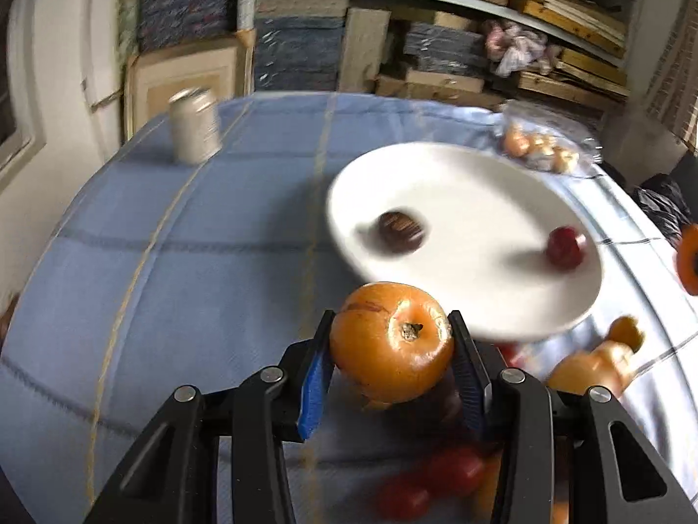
- the dark brown fruit at [401, 233] grasp width: 1.5 in
- depth reading for the red fruit at [401, 499]: 4.1 in
- farther one between the cherry tomato at [564, 251] and the white plate at [488, 216]: the white plate
